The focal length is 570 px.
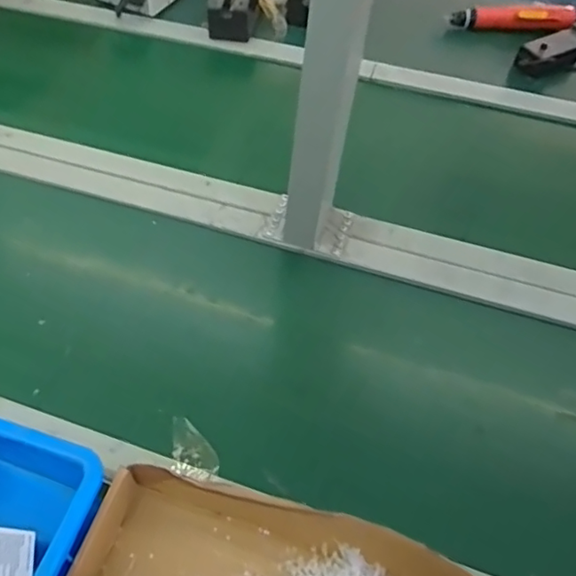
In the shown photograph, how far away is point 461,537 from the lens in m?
0.551

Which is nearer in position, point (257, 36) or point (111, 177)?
point (111, 177)

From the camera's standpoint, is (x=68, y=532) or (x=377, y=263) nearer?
(x=68, y=532)

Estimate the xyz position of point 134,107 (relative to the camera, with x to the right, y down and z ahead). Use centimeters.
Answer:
(-28.9, -33.0, 104.7)

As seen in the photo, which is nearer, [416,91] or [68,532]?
[68,532]

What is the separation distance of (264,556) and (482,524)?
0.222 meters

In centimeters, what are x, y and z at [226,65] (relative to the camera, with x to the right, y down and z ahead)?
(-11.3, -38.3, 100.5)

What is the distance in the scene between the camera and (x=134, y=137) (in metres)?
1.071

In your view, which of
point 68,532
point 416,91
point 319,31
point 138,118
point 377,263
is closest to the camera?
point 68,532

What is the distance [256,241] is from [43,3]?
68.5cm

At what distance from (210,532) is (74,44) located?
906mm

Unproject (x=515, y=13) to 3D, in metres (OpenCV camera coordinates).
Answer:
(0.358, -0.438, 0.988)

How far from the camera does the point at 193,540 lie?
1.554 feet

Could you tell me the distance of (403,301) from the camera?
67.5 centimetres

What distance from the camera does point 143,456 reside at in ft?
1.716

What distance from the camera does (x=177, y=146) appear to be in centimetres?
107.3

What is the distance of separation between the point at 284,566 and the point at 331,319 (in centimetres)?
30.9

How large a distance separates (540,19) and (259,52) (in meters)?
0.457

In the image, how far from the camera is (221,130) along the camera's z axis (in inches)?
41.51

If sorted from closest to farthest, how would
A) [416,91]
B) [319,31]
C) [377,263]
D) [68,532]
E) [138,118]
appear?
[68,532] < [319,31] < [377,263] < [416,91] < [138,118]

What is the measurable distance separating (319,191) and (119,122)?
606 mm

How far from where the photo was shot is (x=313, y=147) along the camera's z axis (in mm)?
565

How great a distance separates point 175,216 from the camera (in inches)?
28.34
